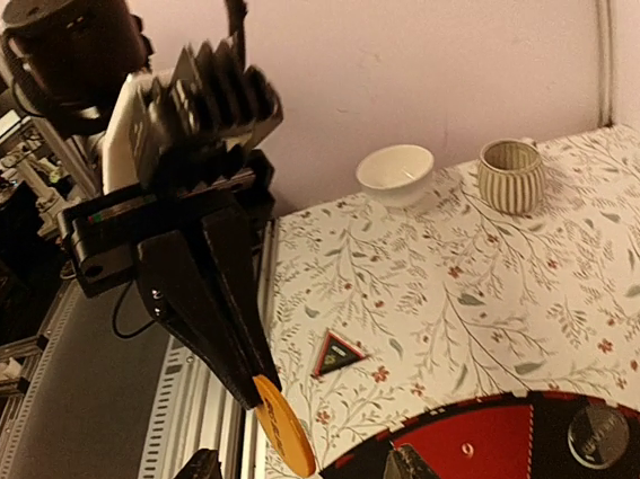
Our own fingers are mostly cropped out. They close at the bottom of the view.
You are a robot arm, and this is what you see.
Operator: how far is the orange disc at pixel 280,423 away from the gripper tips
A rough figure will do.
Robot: 5 cm.
